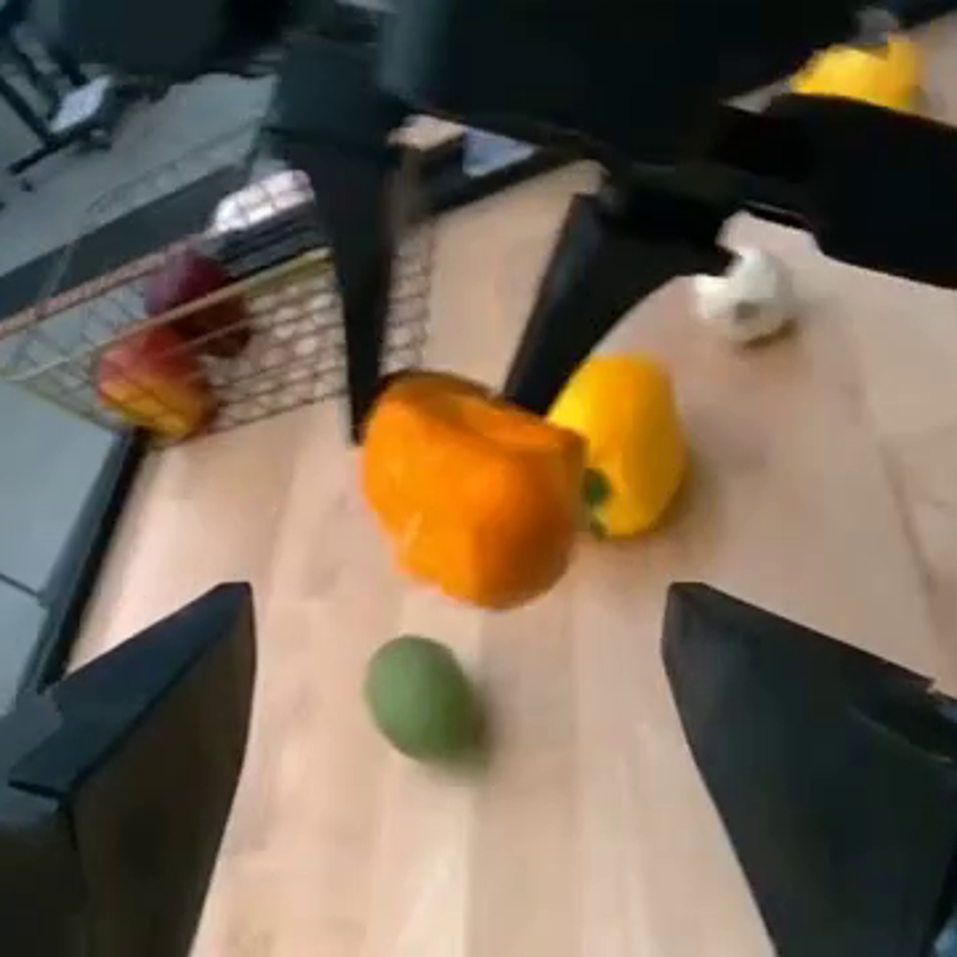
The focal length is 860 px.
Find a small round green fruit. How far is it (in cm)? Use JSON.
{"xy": [424, 697], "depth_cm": 37.0}
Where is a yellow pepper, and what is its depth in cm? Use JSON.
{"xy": [631, 439], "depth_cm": 36.9}
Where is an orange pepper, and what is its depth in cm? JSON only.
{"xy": [463, 493], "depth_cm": 13.7}
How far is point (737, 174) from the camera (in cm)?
17.0
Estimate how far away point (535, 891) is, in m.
0.34
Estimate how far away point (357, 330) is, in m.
0.20
